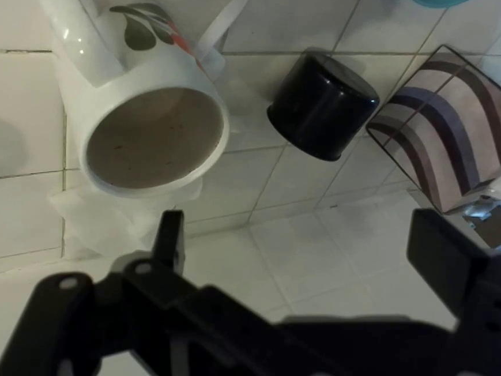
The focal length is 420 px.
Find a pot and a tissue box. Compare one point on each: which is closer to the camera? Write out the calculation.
Pot: at (322, 108), depth ≈ 32.2 cm
Tissue box: at (446, 116), depth ≈ 41.2 cm
Comparison: 32.2 < 41.2
Answer: pot
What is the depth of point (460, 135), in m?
0.40
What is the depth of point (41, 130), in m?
0.31
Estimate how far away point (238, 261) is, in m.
0.51
